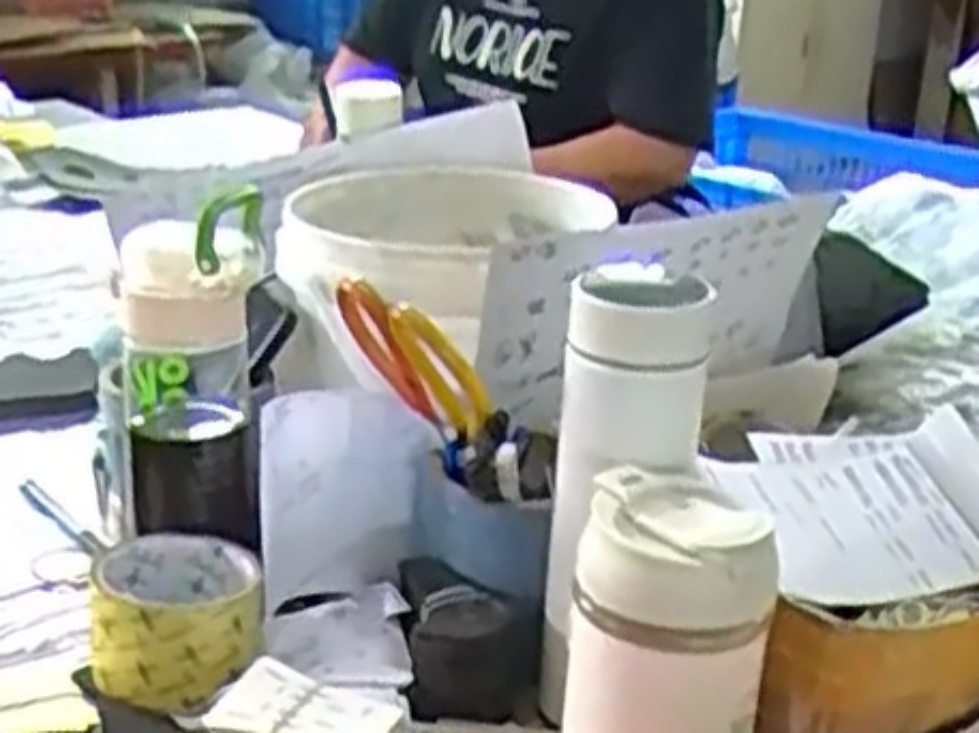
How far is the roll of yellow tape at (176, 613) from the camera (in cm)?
75.3
